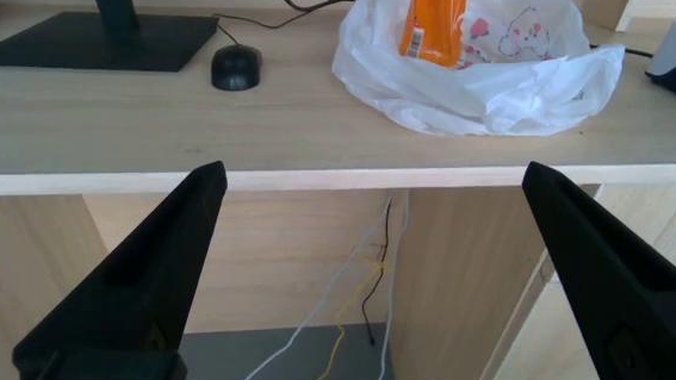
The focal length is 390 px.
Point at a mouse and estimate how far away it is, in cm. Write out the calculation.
Location: (236, 62)
Opposite edges: (211, 67), (260, 67)
Size in the image = 260 − 211 = 49 px
Physical size ≈ 5.0 cm
Depth = focal length × physical size ÷ size in the image = 390 × 5.0 ÷ 49 = 39.8 cm
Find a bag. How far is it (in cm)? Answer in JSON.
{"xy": [531, 85], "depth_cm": 25.9}
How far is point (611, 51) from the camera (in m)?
0.264
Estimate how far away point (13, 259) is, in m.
0.665
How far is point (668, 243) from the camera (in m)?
0.405
